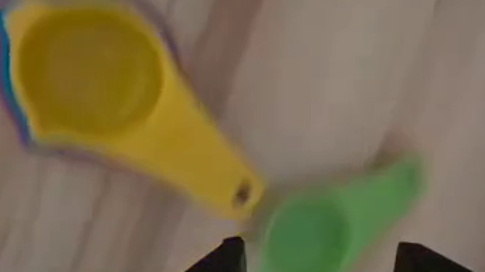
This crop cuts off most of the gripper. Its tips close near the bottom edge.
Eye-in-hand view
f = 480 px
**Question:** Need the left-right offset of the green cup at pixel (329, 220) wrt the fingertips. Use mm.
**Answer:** Approximately 17 mm to the right.

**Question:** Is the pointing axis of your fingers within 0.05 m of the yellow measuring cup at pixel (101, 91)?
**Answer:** No

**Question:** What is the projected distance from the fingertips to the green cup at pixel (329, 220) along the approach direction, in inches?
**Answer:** 7.1 in.

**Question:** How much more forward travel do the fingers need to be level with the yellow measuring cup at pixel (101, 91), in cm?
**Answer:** Roughly 12.5 cm.

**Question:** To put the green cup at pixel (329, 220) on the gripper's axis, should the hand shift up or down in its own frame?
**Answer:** Shift down.

